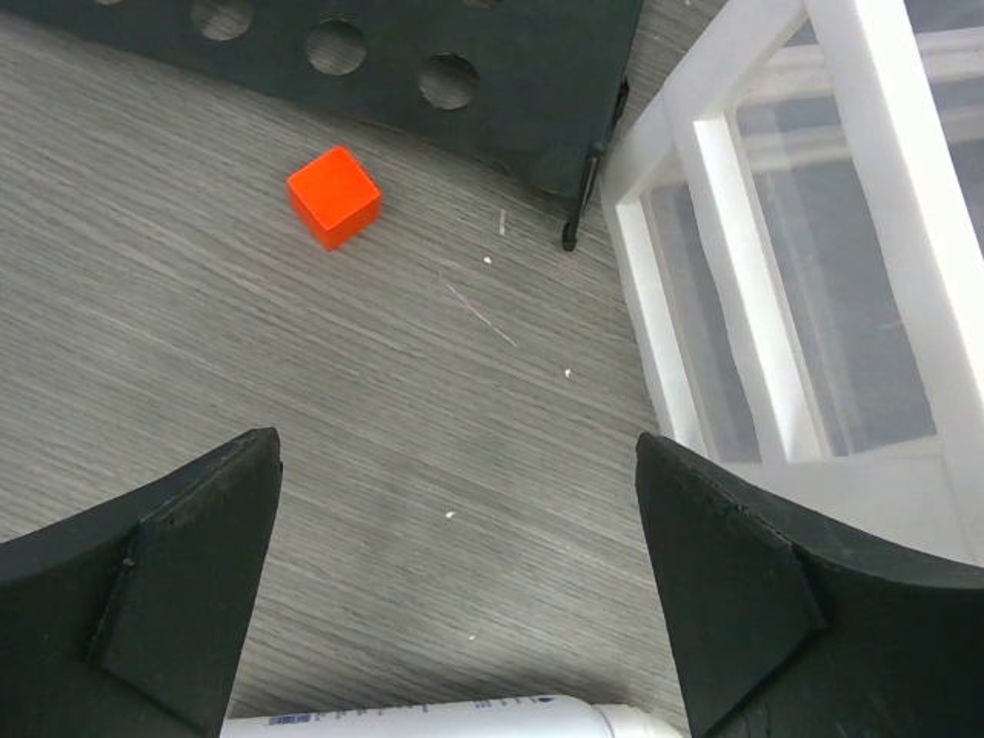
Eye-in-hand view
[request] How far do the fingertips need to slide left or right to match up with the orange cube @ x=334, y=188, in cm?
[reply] left: 4.5cm
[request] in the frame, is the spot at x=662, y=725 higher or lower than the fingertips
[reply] lower
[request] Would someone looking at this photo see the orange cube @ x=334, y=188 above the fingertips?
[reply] yes
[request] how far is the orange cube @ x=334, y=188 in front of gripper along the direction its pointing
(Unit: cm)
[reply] roughly 12.3cm
